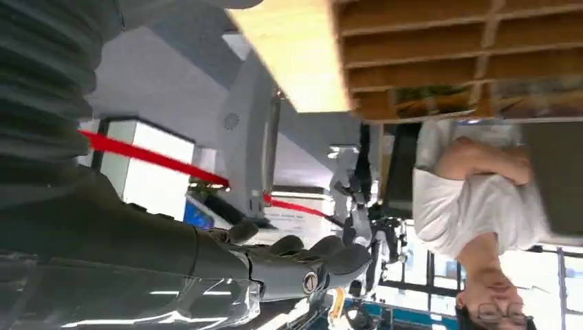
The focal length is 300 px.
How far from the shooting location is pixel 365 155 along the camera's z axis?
88.66 inches
